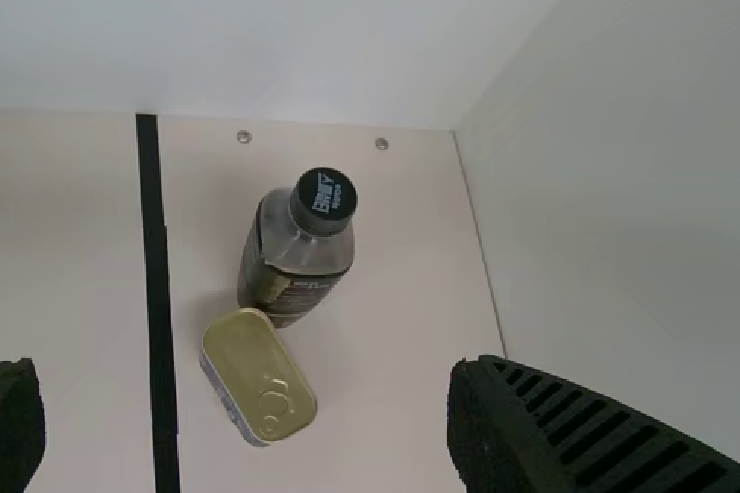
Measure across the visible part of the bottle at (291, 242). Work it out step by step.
Actual size ≈ 7.2 cm
Opposite edges: (250, 229), (351, 263)
Apparent size = √((351 − 250)² + (263 − 229)²) = 107 px
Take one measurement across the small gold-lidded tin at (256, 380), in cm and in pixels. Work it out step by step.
Actual size ≈ 9.8 cm
Opposite edges: (220, 319), (288, 434)
Apparent size = √((288 − 220)² + (434 − 319)²) = 134 px
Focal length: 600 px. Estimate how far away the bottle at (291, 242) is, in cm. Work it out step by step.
Distance = focal length × actual size / apparent size = 600 × 7.2 / 107 = 40.4 cm
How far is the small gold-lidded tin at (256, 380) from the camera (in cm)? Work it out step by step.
Distance = focal length × actual size / apparent size = 600 × 9.8 / 134 = 43.9 cm
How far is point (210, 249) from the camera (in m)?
0.515
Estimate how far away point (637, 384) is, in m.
0.419
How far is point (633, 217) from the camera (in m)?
0.416
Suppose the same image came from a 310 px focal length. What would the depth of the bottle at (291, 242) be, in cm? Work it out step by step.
Distance = focal length × actual size / apparent size = 310 × 7.2 / 107 = 20.9 cm
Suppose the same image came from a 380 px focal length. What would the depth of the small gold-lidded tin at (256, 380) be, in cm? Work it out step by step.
Distance = focal length × actual size / apparent size = 380 × 9.8 / 134 = 27.8 cm
